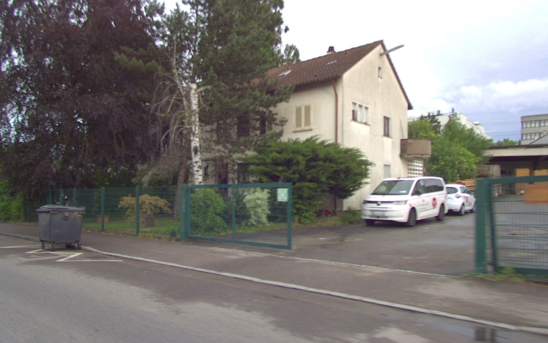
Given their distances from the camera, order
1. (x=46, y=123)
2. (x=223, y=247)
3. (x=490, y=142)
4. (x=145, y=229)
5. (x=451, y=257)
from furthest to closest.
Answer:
(x=490, y=142) > (x=46, y=123) > (x=145, y=229) > (x=223, y=247) > (x=451, y=257)

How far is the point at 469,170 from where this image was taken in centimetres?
3184

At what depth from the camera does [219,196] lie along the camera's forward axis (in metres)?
13.0

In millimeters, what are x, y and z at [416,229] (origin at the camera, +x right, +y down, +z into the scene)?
(5080, 2009, 14222)

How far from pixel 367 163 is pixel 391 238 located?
5545mm

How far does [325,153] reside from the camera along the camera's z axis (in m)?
15.4

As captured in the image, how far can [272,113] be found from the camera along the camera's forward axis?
21721 mm

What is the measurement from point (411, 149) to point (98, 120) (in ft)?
59.3

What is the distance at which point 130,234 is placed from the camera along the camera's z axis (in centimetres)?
1377

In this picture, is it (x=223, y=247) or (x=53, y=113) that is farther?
(x=53, y=113)

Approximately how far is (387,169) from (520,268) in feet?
55.8

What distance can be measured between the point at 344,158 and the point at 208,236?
6388 millimetres

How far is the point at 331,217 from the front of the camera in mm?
16449

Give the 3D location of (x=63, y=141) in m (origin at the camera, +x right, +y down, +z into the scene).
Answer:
(-10.98, -1.56, 20.00)

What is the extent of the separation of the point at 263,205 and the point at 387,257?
6.17m

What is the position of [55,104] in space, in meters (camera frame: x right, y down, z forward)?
(-10.17, -3.02, 17.89)

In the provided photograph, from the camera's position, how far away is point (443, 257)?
8451mm

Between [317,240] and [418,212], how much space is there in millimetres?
5860

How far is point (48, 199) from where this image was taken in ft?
59.4

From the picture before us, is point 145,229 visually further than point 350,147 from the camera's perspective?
No

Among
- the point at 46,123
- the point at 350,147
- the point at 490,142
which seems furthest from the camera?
the point at 490,142

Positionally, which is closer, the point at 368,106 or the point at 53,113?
the point at 53,113

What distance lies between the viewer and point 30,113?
18.0m
